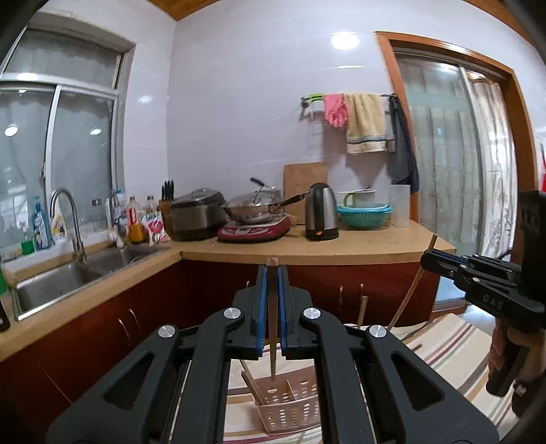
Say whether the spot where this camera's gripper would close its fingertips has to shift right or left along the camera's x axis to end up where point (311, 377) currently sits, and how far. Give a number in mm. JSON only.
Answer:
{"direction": "right", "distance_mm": 67}

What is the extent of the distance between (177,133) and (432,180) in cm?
197.3

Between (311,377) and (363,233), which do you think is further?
(363,233)

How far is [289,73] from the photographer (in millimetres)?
1116

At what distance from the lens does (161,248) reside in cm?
92.2

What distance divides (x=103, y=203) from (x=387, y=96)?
1.803 meters

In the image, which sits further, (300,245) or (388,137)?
(388,137)

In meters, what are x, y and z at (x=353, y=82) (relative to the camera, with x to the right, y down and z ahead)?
(0.491, -0.850, 1.016)

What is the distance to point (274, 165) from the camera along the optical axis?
1259 mm

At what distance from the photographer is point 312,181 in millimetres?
1174

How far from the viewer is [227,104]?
127.3 cm

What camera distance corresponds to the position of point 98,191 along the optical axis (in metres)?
1.015

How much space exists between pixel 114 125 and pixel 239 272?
134.0 centimetres

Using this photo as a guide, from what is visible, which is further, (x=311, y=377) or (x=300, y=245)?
(x=300, y=245)

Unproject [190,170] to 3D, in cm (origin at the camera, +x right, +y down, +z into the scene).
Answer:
(-60.6, -37.1, 143.9)

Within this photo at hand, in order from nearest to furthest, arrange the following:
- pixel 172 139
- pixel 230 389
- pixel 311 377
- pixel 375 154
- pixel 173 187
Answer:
1. pixel 311 377
2. pixel 230 389
3. pixel 375 154
4. pixel 173 187
5. pixel 172 139

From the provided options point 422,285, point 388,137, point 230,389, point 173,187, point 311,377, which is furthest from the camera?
point 173,187

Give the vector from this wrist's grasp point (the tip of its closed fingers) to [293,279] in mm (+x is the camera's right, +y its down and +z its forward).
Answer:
(75, 175, 607)

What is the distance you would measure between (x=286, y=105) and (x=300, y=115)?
0.118 metres

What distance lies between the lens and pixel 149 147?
1.301 meters

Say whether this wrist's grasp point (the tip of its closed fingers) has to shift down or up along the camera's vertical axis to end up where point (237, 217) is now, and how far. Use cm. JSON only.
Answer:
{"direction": "up", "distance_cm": 5.2}

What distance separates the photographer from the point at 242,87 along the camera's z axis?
122.0 centimetres

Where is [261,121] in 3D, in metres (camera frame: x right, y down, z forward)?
(-0.073, -0.631, 1.231)

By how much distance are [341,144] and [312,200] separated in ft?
1.736

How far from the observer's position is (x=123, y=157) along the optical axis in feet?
3.542

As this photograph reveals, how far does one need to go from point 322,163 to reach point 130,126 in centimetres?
131.3

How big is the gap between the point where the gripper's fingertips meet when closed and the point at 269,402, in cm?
31.3
